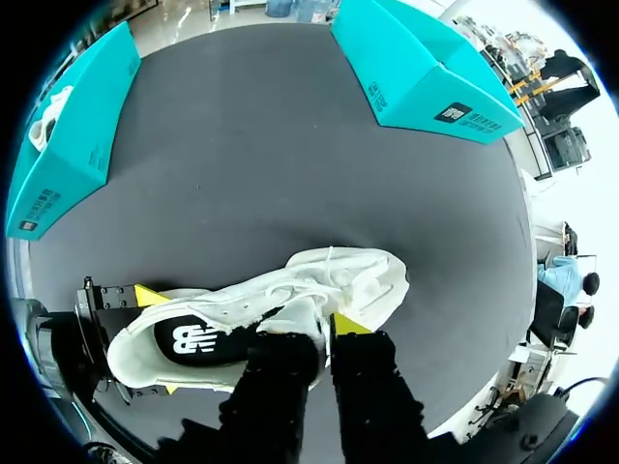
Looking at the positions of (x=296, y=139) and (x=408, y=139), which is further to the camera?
(x=408, y=139)

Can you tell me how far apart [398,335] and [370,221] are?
0.161 meters

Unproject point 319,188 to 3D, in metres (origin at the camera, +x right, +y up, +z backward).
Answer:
(-0.004, 0.058, -0.229)

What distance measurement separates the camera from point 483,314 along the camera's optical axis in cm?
29.9

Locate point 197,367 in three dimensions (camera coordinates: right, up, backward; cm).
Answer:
(-12.1, -12.6, -13.9)

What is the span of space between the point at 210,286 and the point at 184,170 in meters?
0.138

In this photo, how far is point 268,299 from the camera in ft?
0.502

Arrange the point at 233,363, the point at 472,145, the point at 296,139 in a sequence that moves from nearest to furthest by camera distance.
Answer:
the point at 233,363, the point at 296,139, the point at 472,145

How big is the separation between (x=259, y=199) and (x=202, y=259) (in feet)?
0.299

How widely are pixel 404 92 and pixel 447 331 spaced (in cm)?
36.0

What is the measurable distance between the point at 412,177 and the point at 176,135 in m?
0.331

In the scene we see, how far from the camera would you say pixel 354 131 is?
0.812ft

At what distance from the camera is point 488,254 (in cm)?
31.0

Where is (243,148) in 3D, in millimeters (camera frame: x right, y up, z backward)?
(-93, 105, -209)

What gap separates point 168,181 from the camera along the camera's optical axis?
0.602ft

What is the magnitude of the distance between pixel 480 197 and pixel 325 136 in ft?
1.073

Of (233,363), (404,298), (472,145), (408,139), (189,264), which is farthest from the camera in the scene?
(472,145)

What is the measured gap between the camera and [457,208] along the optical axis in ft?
0.948

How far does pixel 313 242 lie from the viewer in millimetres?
223

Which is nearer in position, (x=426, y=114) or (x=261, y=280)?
(x=261, y=280)

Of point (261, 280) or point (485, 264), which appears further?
point (485, 264)

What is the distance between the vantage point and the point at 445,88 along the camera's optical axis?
16.5 centimetres

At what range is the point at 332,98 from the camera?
0.802 feet
